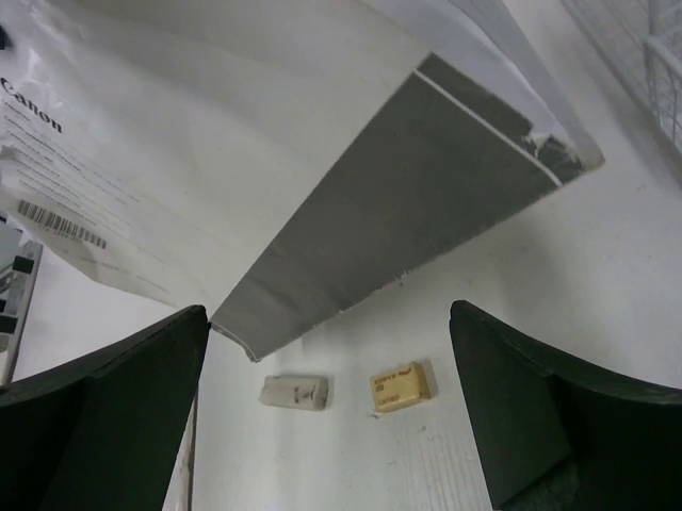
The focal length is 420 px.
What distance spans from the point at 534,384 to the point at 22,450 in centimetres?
9.1

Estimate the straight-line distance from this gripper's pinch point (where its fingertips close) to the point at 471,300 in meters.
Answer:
0.139

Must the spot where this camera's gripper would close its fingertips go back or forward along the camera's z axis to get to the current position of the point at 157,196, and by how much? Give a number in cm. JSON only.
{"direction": "forward", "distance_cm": 3.6}

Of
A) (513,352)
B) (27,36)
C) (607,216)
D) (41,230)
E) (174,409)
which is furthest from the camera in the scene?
(41,230)

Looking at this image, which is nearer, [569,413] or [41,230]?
[569,413]

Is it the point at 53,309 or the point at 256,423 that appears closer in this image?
the point at 256,423

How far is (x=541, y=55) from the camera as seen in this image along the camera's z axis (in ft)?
0.952

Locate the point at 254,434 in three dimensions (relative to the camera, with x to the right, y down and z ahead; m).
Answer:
(-0.069, 0.137, 0.325)

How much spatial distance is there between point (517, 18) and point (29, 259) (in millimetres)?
735

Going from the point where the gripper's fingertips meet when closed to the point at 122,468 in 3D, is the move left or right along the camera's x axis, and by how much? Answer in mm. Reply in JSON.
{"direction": "left", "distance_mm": 44}

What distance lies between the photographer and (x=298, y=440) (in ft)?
0.979

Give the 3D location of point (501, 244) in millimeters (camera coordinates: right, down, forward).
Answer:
(98, -9, 260)

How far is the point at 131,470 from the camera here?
0.315ft

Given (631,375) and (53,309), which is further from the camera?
(53,309)

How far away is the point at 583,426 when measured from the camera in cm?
6.7

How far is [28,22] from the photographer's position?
0.143 meters

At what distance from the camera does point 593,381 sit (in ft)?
0.253

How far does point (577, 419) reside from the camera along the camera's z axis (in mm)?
69

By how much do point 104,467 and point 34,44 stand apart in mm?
147

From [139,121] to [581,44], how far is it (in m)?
0.279

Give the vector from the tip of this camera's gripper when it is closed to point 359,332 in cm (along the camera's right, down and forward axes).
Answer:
(1.7, 3.3, 15.1)

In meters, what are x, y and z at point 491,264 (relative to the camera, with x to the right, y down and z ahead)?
(0.092, 0.004, 0.260)

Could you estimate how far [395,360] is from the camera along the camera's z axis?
0.905ft

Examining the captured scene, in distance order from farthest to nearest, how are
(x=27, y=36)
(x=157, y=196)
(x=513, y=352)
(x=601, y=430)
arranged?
(x=157, y=196)
(x=27, y=36)
(x=513, y=352)
(x=601, y=430)

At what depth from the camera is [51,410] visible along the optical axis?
7.0 centimetres

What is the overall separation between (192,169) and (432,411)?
0.623 ft

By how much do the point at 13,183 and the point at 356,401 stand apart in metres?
0.241
